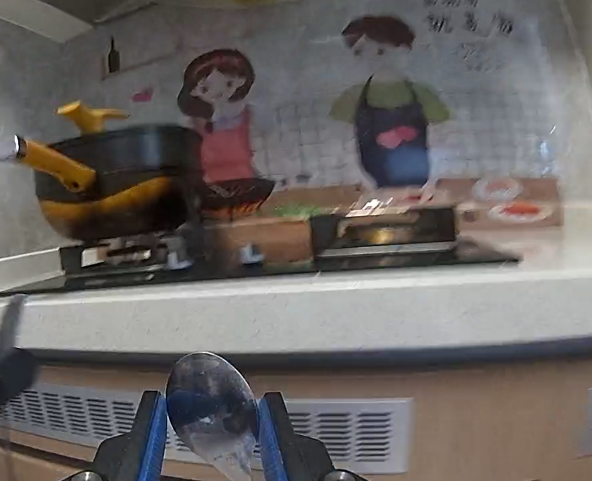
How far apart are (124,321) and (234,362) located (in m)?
0.110

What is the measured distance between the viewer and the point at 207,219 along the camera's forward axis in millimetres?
958

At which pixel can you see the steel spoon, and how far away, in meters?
(211, 411), 0.116 meters

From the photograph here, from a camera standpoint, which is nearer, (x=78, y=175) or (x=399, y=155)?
(x=78, y=175)

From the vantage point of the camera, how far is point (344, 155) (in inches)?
35.17

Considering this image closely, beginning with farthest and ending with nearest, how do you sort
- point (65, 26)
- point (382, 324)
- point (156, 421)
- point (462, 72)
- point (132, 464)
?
1. point (65, 26)
2. point (462, 72)
3. point (382, 324)
4. point (156, 421)
5. point (132, 464)

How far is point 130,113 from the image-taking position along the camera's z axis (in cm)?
96.9

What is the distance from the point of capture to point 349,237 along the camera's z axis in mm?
577

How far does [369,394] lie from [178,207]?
0.446 meters

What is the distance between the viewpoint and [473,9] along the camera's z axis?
80.7 centimetres

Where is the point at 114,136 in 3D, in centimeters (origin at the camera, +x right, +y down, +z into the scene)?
(-25.9, -16.1, 55.1)

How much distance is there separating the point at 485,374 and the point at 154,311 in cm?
30.3

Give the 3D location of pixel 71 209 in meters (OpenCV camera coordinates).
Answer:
(-0.339, -0.056, 0.564)

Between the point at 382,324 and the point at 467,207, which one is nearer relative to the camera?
the point at 382,324

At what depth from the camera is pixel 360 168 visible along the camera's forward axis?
89.0 centimetres

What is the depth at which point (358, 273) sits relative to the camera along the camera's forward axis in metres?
0.366

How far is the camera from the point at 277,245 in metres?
0.915

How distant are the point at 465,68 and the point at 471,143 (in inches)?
6.86
